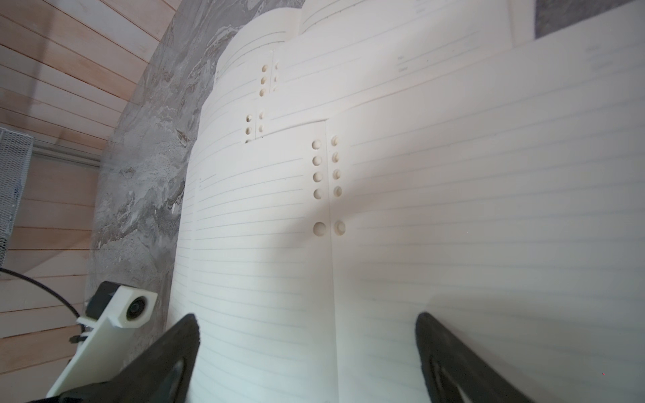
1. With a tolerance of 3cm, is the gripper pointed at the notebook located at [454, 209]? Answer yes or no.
No.
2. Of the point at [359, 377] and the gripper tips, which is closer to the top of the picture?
The gripper tips are nearer the top of the picture than the point at [359, 377].
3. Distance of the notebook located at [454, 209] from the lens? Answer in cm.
Estimated at 9.6cm.
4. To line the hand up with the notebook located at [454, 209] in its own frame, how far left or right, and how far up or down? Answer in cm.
Move the gripper 6.0cm right and 4.2cm up.
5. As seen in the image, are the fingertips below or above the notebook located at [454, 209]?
In the image, the fingertips are below the notebook located at [454, 209].
